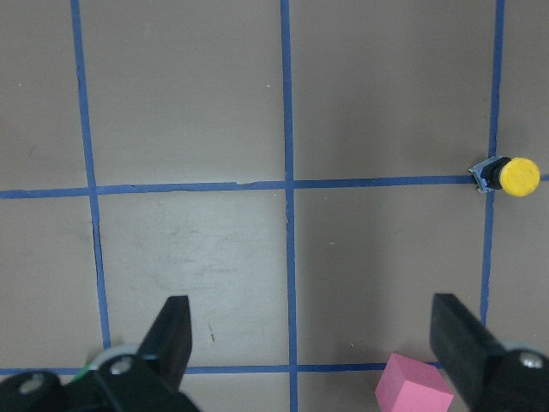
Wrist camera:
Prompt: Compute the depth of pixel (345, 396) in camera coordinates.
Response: 0.522m

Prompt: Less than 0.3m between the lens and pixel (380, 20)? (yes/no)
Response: no

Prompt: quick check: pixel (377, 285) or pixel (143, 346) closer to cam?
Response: pixel (143, 346)

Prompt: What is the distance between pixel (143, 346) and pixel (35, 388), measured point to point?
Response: 0.027m

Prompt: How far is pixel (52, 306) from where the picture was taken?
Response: 0.512m

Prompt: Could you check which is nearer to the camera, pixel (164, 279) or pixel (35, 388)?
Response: pixel (35, 388)

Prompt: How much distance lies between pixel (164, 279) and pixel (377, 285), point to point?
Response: 0.266m

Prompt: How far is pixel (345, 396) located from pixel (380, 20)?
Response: 0.464m

